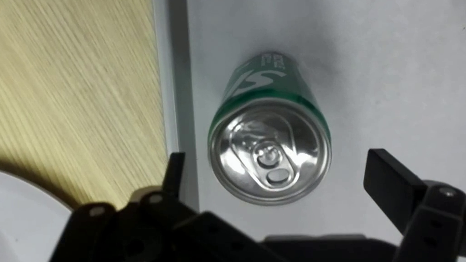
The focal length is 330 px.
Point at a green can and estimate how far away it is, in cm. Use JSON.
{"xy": [270, 149], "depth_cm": 14.7}
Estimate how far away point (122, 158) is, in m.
0.29
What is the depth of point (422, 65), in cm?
22.0
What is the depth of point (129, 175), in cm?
29.5
